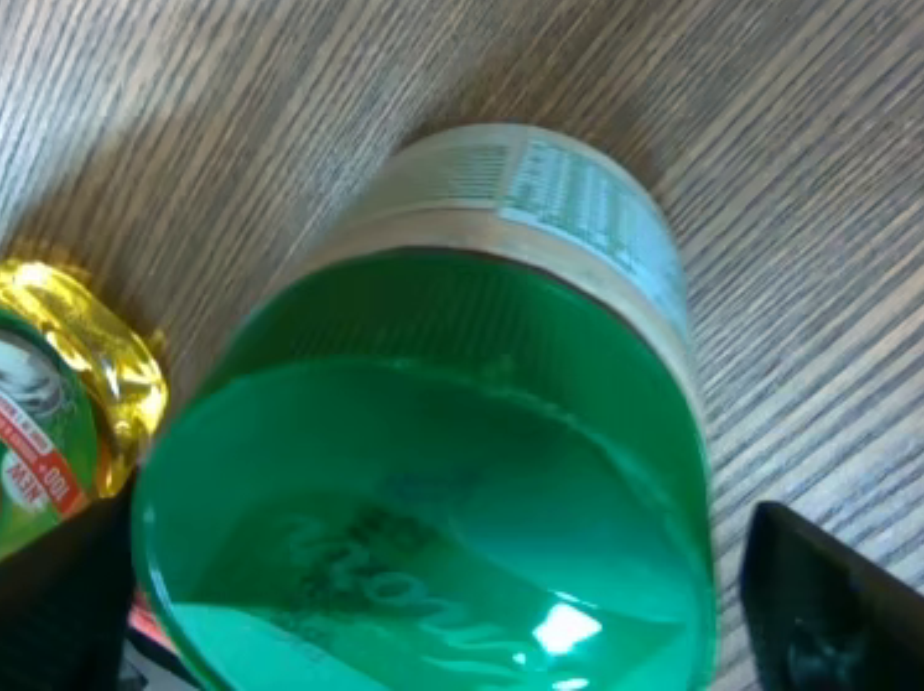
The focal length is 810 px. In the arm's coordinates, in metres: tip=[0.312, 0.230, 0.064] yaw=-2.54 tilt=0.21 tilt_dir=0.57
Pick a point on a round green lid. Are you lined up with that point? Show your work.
Round green lid: at (424, 491)
Going straight down, the gripper lands at: (438, 537)
Error right in the picture ≈ 0.002 m
Error up in the picture ≈ 0.018 m
Picture right, in the arm's axes = (cos(yaw), sin(yaw)) = (cos(-2.54), sin(-2.54)) = (-0.824, -0.566)
Picture up, in the arm's axes = (-sin(yaw), cos(yaw)) = (0.566, -0.824)
Move = error right · picture right + error up · picture up = 0.002 · (-0.824, -0.566) + 0.018 · (0.566, -0.824) = (0.009, -0.016) m
New position = tip + move = (0.312, 0.230) + (0.009, -0.016) = (0.321, 0.214) m
Length of the move = √(0.009² + (-0.016)²) = 0.018 m
Lined up (within 0.02 m)? 0.018 < 0.02, so yes
